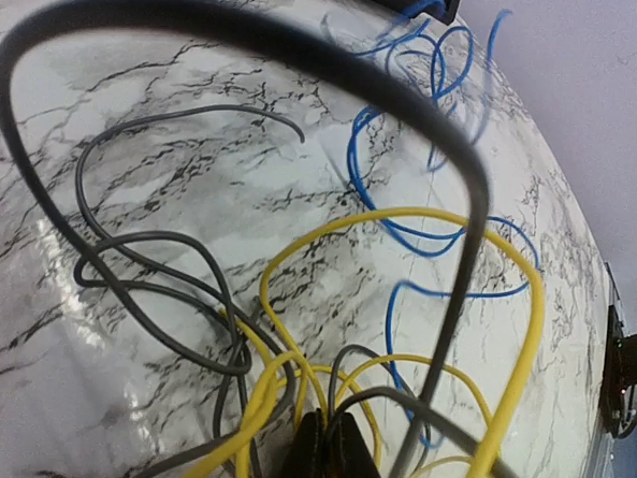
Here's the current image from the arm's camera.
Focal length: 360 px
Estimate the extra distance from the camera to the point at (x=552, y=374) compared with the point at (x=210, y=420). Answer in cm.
Roughly 12.0 centimeters
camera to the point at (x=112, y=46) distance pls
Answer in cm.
Roughly 10.3 centimeters
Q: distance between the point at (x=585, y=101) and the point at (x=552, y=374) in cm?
Roughly 43.9 centimeters
